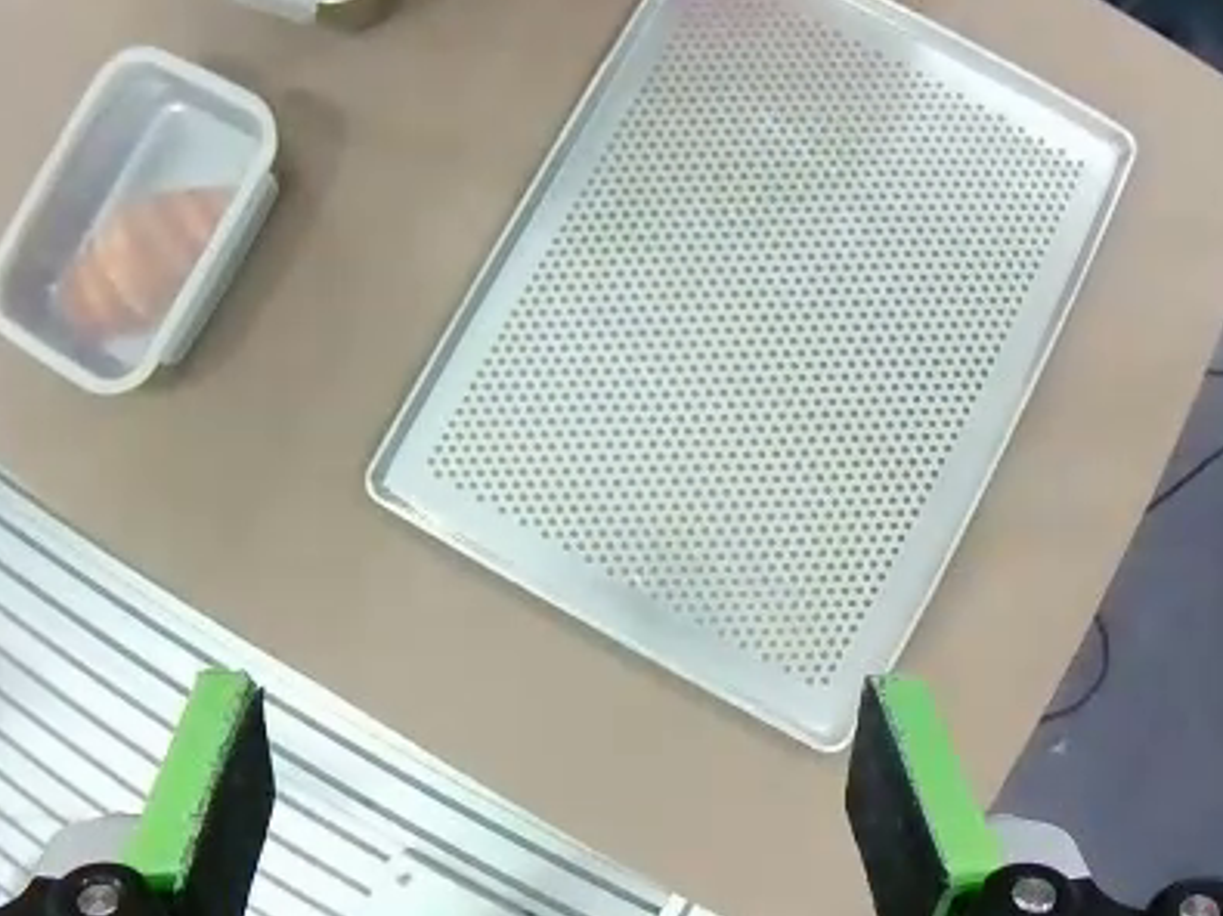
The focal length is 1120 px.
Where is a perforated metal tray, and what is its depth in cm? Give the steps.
Location: (719, 397)
Edges: (530, 193), (1000, 457)
Apparent span = √((1000 - 530)² + (457 - 193)²) = 539 px
Real span ≈ 30.9 cm
Depth = focal length × real span / apparent span = 1120 × 30.9 / 539 = 64.2 cm
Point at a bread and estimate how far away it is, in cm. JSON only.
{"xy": [125, 273], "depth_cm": 61.9}
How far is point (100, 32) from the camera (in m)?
0.69
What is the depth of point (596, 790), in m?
0.60
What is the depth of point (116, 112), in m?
0.64
